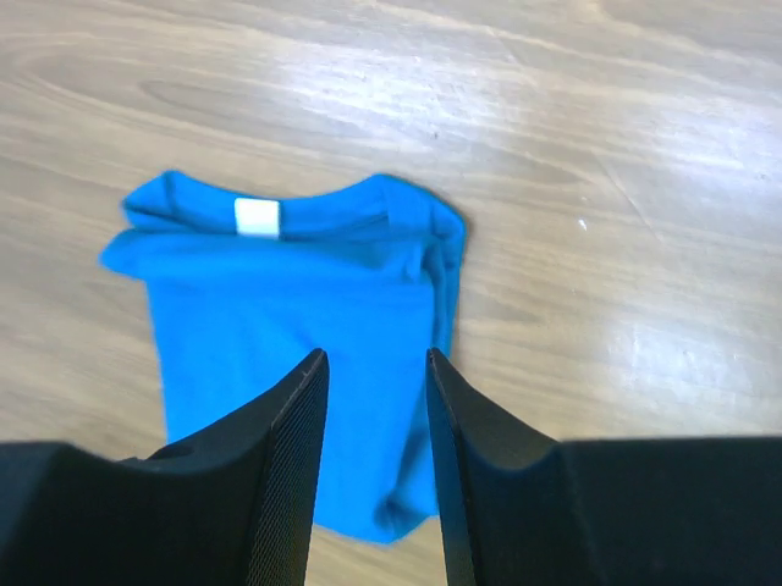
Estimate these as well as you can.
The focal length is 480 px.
From the fingertips, how far forward (along the gripper axis) is the folded teal-blue t-shirt seen at column 293, row 293?
a: 10.0 centimeters
b: 5.7 centimeters
c: 1.8 centimeters
d: 3.2 centimeters
a
To get my fingers lined up with the folded teal-blue t-shirt seen at column 293, row 293, which way and how far do I move sideways?
a: 5.2 centimeters to the left
b: 5.2 centimeters to the right
a
